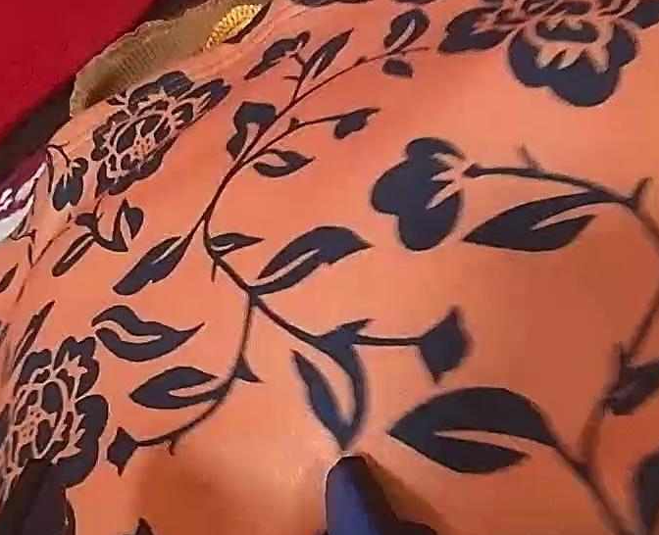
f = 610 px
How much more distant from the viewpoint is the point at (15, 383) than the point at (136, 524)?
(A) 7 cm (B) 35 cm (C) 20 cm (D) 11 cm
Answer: (A)
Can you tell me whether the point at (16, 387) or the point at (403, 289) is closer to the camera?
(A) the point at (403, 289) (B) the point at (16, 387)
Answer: (A)
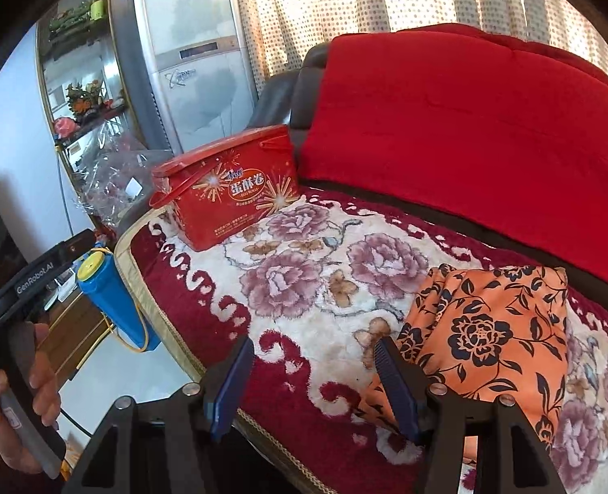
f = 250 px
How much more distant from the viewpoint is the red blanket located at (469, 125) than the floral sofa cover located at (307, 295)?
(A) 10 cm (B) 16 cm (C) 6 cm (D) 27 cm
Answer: (C)
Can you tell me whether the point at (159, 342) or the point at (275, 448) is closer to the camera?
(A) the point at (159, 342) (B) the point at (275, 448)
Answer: (B)
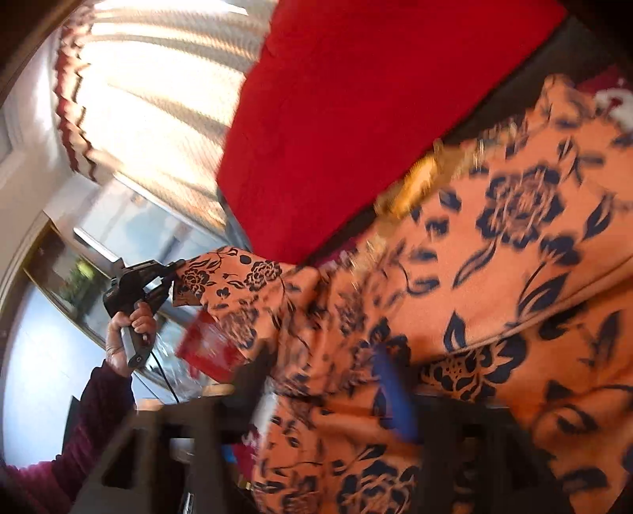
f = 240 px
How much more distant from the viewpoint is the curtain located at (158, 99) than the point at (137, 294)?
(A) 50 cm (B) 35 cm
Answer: (B)
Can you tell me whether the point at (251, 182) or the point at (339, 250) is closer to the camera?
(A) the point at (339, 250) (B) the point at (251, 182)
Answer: (A)
